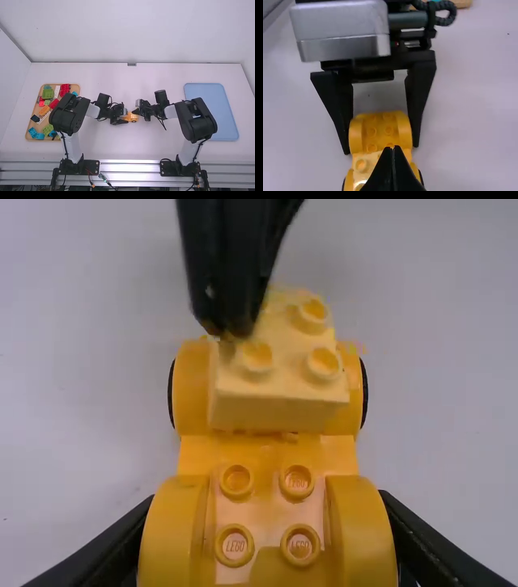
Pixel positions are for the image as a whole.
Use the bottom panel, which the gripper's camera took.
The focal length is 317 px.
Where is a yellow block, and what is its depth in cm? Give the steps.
Location: (283, 410)
Opposite edges: (279, 431), (281, 290)
Size in pixels = sqrt((281 - 279)**2 + (431 - 290)**2) = 141 px
Physical size ~ 3.8 cm
Depth = focal length * physical size / size in pixels = 317 * 3.8 / 141 = 8.5 cm
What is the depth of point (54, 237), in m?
0.174
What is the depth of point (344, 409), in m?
0.093
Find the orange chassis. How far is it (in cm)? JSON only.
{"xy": [268, 445], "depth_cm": 9.2}
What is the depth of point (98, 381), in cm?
12.7
